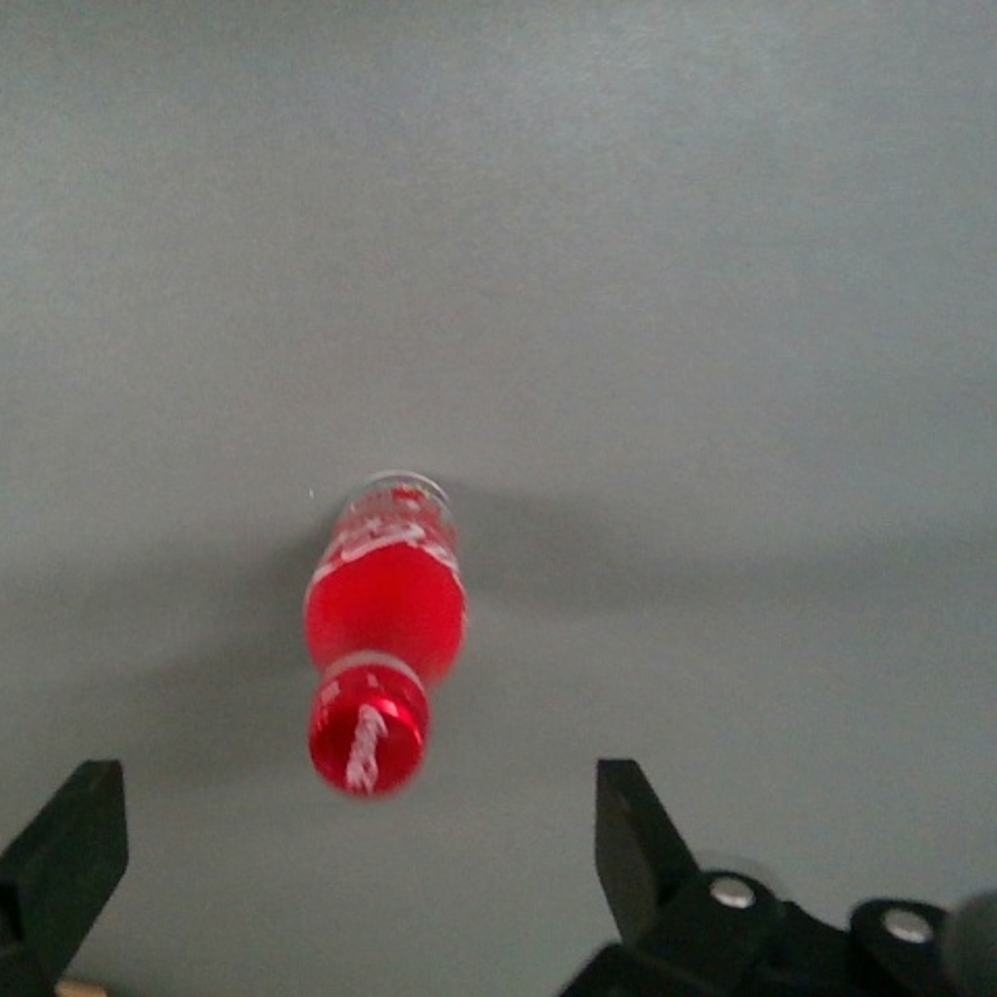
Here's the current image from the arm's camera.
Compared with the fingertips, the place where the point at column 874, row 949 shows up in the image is lower.
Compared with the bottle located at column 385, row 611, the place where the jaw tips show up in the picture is lower.
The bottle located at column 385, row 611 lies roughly 6.0 cm from the fingertips.
